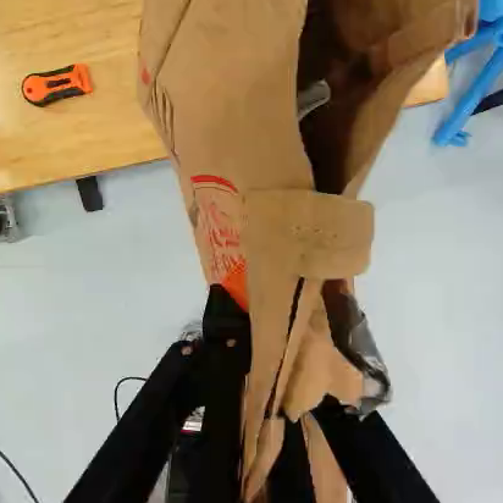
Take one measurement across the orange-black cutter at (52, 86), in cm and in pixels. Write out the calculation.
True span ≈ 10.8 cm
Edge pixels: (22, 93), (90, 78)
Span in pixels = √((90 - 22)² + (93 - 78)²) = 70 px
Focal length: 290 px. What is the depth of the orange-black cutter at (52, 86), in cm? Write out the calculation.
Distance = focal length · true span / span in pixels = 290 · 10.8 / 70 = 44.7 cm
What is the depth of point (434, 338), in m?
1.22
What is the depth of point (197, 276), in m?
1.19
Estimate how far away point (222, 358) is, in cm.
12.1
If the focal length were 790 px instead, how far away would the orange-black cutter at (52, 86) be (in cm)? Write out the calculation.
Distance = focal length · true span / span in pixels = 790 · 10.8 / 70 = 121.9 cm
